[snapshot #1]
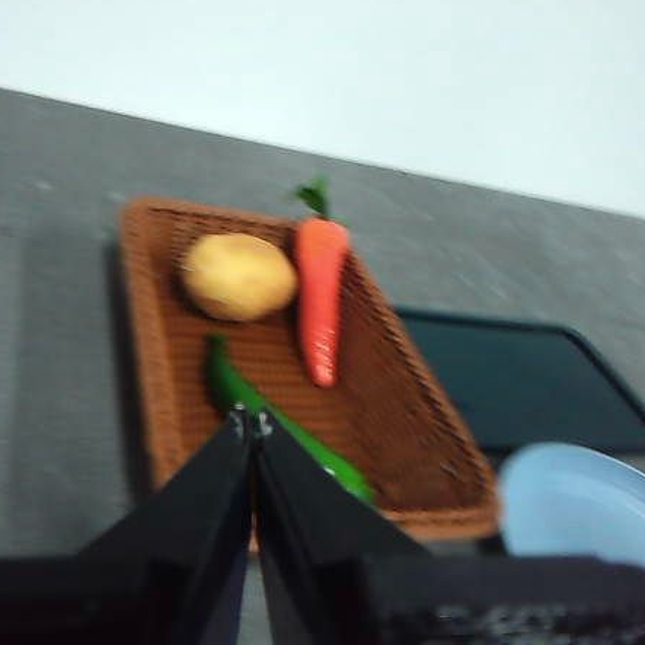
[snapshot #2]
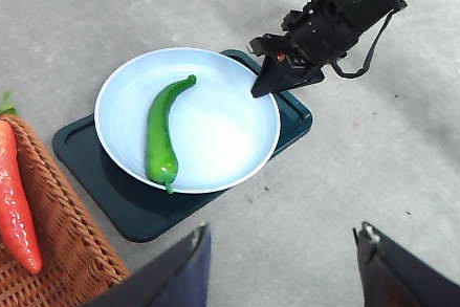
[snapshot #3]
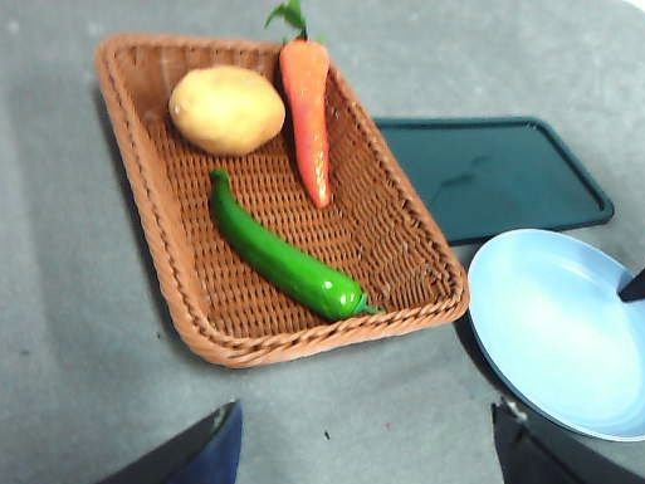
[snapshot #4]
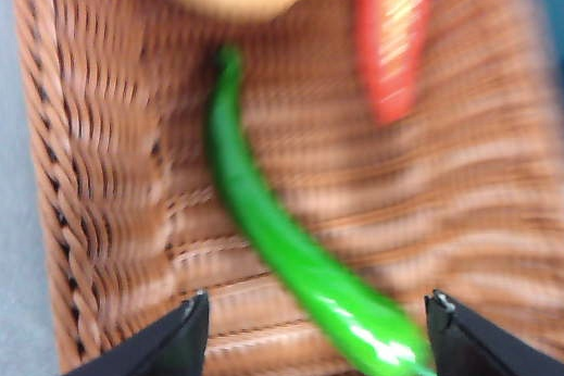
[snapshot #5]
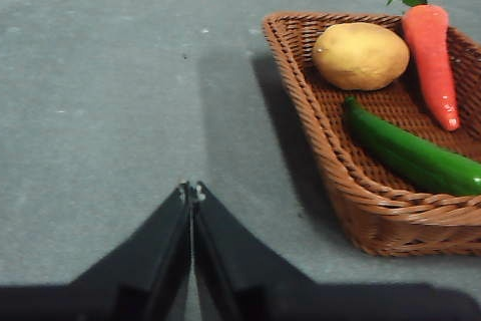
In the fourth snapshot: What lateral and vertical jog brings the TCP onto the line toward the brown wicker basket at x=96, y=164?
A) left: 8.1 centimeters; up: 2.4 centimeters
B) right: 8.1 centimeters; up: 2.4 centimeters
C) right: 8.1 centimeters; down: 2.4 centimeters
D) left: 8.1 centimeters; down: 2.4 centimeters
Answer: A)
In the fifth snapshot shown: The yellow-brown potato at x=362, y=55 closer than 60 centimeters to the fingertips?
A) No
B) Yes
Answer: B)
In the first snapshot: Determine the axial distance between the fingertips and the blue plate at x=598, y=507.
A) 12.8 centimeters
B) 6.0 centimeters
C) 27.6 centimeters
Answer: C)
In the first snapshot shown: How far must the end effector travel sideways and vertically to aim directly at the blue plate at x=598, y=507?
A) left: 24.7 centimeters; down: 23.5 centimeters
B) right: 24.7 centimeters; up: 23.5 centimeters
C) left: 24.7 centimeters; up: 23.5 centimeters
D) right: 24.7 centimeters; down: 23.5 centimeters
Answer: D)
